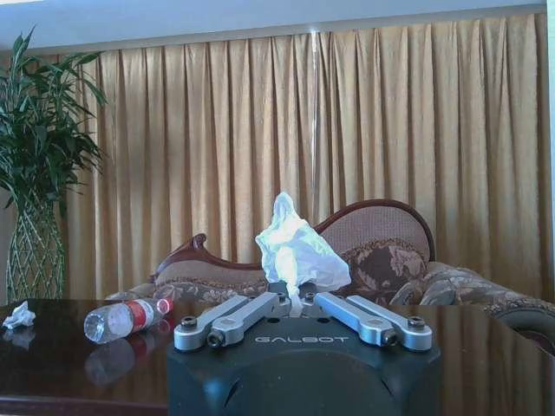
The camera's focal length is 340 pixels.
1. What's the actual width across the bottle at <110, 322>? Tell me briefly.
roughly 0.059 meters
2. Find the depth of the white tissue wad at <22, 316>. Answer in a sentence.
It's about 0.703 meters away.
